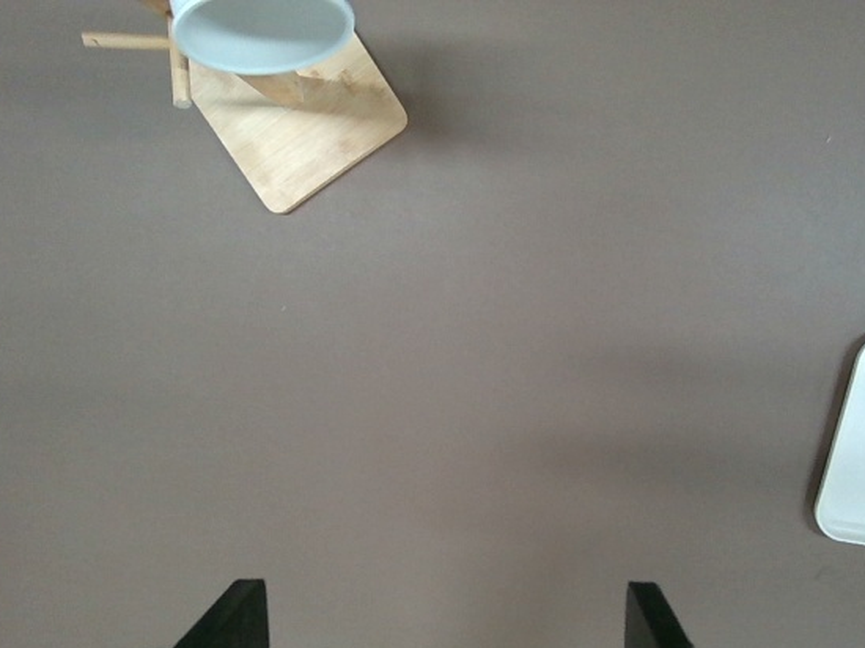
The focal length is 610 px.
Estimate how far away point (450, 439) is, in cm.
63.0
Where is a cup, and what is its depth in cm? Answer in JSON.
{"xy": [253, 38], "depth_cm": 31.4}
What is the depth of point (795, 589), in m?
0.650
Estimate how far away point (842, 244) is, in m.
0.582
